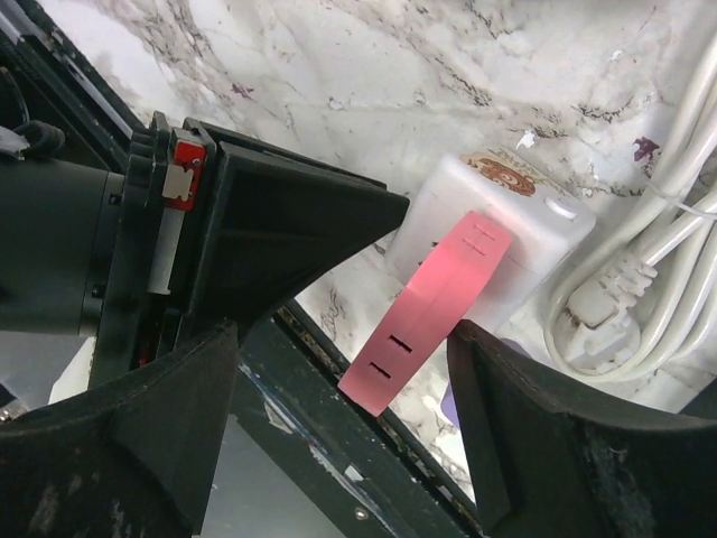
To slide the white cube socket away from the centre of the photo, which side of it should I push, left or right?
Left
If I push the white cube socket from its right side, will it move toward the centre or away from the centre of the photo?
Toward the centre
